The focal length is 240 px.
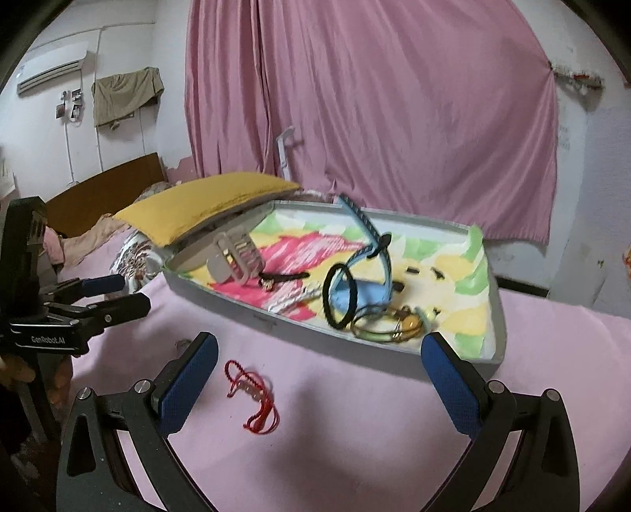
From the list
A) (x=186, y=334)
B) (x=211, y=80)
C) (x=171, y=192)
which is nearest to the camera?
(x=186, y=334)

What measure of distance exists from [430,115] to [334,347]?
1210mm

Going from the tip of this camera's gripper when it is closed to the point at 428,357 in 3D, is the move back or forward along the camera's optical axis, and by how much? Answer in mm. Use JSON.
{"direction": "back", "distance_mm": 34}

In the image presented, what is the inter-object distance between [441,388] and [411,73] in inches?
51.16

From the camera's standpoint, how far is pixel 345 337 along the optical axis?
15.3 cm

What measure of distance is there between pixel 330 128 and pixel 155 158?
6.636 ft

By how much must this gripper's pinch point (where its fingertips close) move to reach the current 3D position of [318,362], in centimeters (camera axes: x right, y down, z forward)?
(0.0, 3.9, 4.8)

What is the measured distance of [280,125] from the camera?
1.312 metres

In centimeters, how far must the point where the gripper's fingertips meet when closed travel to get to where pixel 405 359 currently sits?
6.3

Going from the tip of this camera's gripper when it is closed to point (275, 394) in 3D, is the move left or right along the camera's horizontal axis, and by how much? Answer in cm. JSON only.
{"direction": "left", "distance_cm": 3.1}

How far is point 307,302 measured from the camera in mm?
233

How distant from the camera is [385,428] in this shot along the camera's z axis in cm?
12.7

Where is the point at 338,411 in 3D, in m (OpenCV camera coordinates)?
(0.014, 0.098, 0.142)

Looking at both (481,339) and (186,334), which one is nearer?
(481,339)

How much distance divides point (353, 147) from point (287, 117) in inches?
18.13

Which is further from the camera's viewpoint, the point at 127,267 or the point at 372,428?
the point at 127,267

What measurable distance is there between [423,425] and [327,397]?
0.071 m

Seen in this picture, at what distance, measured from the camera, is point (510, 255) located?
3.442 ft

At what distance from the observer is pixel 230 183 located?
0.750 meters

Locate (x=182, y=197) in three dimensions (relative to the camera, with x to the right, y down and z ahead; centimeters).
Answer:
(-40.2, -20.2, 62.2)

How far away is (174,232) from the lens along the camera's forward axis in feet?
1.620

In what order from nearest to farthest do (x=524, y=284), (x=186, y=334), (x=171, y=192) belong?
(x=186, y=334)
(x=171, y=192)
(x=524, y=284)

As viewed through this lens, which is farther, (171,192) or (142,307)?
(171,192)

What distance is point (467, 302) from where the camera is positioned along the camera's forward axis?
0.209 meters

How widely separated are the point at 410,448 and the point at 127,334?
0.946 feet

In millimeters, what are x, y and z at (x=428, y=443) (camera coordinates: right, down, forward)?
(71, 114, 112)

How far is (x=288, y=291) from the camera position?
0.251 meters
